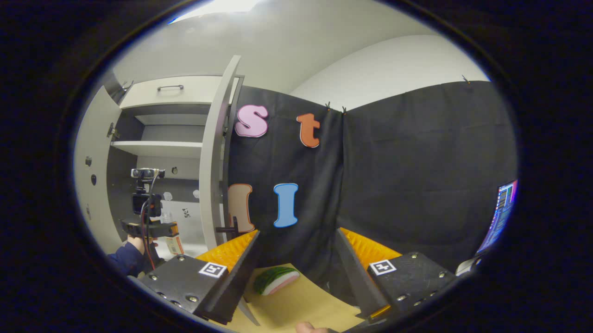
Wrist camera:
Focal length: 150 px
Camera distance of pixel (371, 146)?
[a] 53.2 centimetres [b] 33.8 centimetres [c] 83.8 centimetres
[c] 83.8 centimetres
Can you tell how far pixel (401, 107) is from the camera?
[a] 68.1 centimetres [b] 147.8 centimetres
[a] 68.1 centimetres
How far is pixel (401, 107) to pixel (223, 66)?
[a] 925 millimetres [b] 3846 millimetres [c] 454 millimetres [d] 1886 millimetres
[d] 1886 millimetres
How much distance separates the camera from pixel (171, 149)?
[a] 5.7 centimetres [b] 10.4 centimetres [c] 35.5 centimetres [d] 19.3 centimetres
[c] 35.5 centimetres
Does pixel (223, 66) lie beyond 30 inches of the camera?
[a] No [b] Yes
[b] Yes
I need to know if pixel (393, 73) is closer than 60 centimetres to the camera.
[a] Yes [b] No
[b] No
